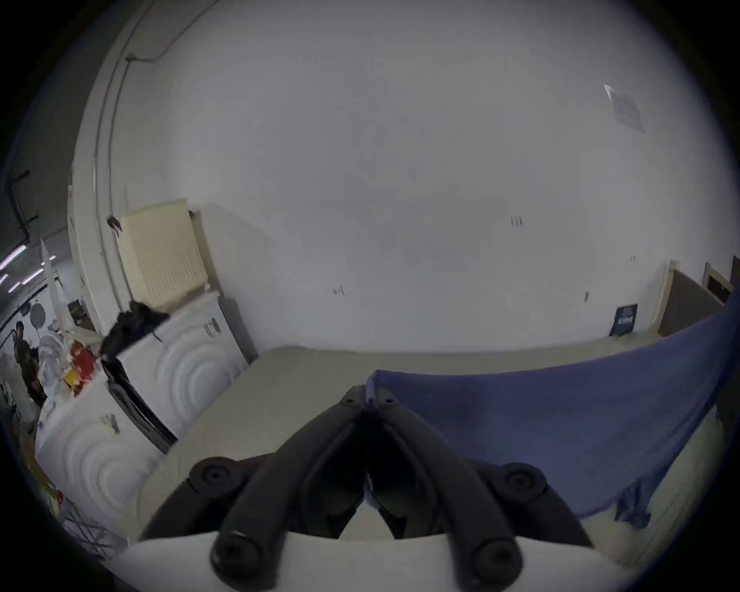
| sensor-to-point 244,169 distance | 70.5 centimeters. |
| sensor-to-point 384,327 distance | 83.9 centimeters. |
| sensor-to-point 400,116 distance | 51.4 centimeters. |
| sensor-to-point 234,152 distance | 68.0 centimeters. |
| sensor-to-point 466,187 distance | 56.1 centimeters. |
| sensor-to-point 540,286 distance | 61.0 centimeters. |
